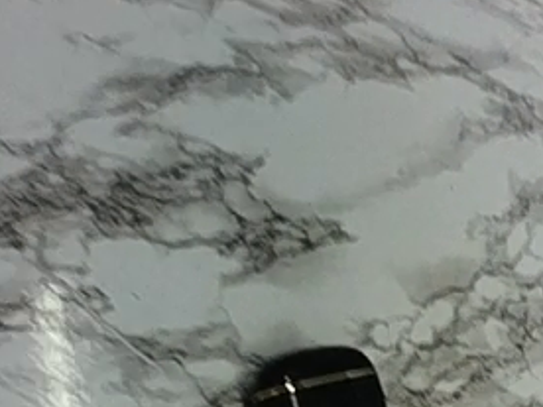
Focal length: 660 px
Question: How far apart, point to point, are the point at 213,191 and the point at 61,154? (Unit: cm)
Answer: About 6.9 cm, straight-line.

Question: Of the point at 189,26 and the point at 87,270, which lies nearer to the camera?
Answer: The point at 87,270 is nearer.

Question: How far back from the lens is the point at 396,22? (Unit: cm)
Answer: Its depth is about 41.4 cm.

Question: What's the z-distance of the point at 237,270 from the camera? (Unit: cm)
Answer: The depth is 28.1 cm.

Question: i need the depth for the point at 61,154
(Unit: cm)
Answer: That's 27.4 cm.

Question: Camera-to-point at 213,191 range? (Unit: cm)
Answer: It's about 29.5 cm away.

